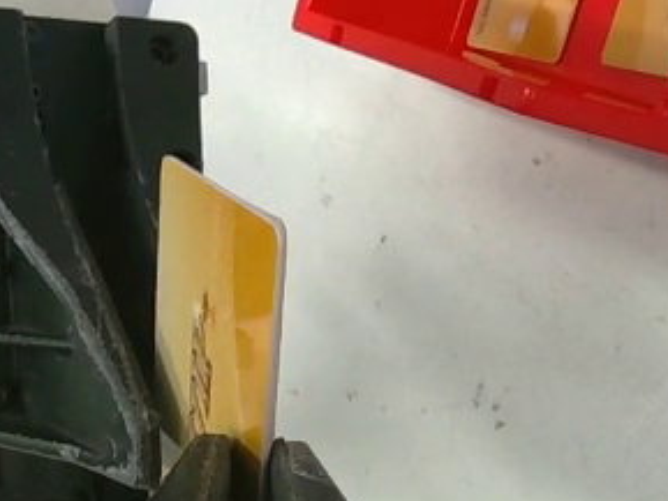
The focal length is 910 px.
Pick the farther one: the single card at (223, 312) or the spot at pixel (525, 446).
the spot at pixel (525, 446)
